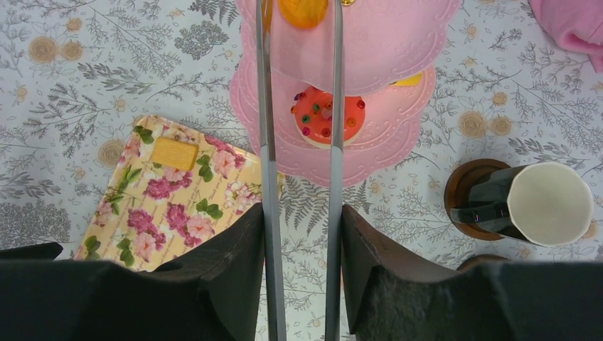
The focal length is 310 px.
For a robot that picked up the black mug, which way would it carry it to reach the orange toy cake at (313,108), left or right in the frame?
left
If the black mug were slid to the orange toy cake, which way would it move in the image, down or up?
up
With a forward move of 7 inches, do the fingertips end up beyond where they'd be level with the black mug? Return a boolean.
True
